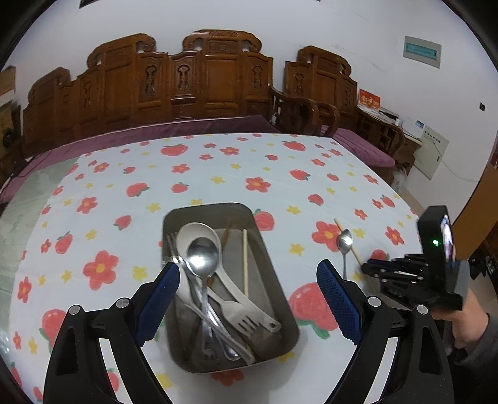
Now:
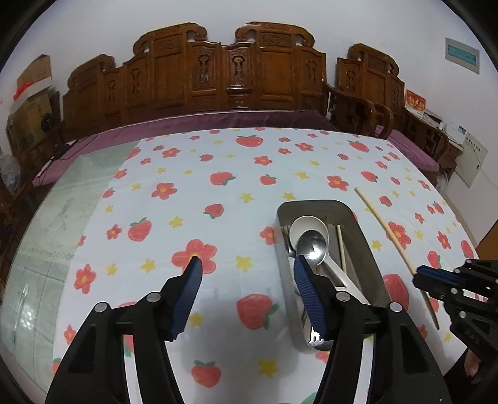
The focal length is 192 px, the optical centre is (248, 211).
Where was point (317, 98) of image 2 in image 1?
[262, 103]
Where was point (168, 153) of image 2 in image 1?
[99, 168]
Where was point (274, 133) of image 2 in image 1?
[201, 140]
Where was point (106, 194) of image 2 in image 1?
[44, 210]
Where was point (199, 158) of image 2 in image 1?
[123, 171]
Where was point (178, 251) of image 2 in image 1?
[89, 262]
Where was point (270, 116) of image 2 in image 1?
[212, 124]
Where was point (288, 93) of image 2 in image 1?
[232, 99]
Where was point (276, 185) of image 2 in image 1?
[187, 192]
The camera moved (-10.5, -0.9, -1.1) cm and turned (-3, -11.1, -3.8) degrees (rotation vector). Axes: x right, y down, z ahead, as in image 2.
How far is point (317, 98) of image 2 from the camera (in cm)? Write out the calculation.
Same point in image 1: (262, 103)
Lens distortion: too large to triangulate
Depth ≈ 108.9 cm
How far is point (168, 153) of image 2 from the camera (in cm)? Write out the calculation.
Same point in image 1: (99, 168)
Lens distortion: too large to triangulate
Depth ≈ 49.4 cm
